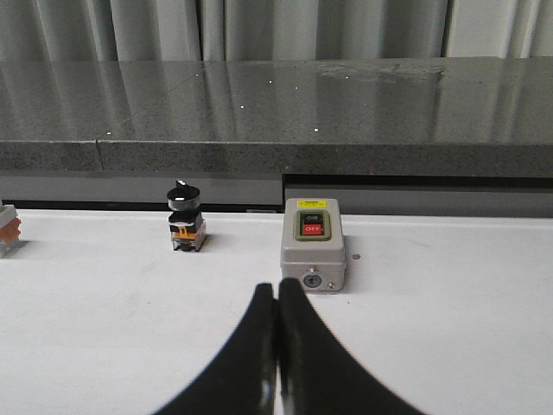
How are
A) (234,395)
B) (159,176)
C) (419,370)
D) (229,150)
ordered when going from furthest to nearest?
(159,176) > (229,150) > (419,370) > (234,395)

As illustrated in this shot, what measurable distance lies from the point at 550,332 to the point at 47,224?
53.9 centimetres

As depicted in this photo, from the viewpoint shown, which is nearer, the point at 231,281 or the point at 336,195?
the point at 231,281

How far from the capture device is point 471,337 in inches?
13.46

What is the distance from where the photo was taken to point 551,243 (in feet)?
1.513

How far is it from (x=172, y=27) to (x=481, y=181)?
0.839 m

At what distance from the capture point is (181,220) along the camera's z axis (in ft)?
1.461

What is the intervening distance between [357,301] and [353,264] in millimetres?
57

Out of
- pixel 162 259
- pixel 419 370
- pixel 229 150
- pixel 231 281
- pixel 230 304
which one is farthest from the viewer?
pixel 229 150

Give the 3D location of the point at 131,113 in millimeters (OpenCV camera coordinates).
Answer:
(-207, -122, 624)

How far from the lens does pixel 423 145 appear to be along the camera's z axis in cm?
47.3

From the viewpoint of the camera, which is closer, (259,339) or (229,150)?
(259,339)

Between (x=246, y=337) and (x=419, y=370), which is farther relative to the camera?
(x=419, y=370)

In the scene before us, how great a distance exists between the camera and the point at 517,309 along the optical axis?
37.1cm

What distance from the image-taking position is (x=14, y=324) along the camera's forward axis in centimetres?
37.0

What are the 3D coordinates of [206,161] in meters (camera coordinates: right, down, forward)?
(-0.081, -0.043, 0.507)

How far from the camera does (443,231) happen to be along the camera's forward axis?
0.489 meters

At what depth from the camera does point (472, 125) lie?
0.531 m

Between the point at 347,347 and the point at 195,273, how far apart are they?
0.561 feet

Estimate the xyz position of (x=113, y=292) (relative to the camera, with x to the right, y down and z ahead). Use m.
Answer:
(-0.152, 0.090, 0.406)

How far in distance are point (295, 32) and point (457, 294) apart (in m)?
0.858

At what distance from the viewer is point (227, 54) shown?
42.19 inches

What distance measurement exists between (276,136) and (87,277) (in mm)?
260
